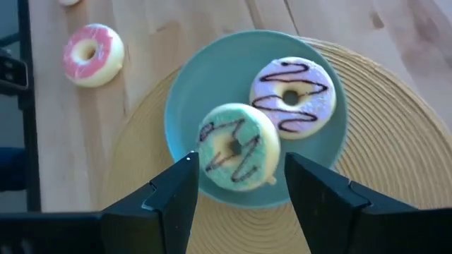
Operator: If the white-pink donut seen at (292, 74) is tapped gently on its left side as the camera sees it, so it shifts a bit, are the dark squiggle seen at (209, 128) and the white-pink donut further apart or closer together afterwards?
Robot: further apart
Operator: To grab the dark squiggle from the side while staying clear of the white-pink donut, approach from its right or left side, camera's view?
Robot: left
